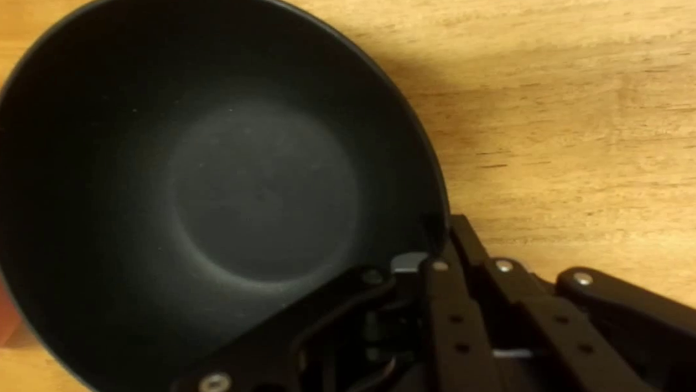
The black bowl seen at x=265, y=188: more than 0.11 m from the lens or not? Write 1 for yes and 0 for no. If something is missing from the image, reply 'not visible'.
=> 1
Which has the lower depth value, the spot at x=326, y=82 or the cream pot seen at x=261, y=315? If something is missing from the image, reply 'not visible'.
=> not visible
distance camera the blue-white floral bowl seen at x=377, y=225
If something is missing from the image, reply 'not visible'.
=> not visible
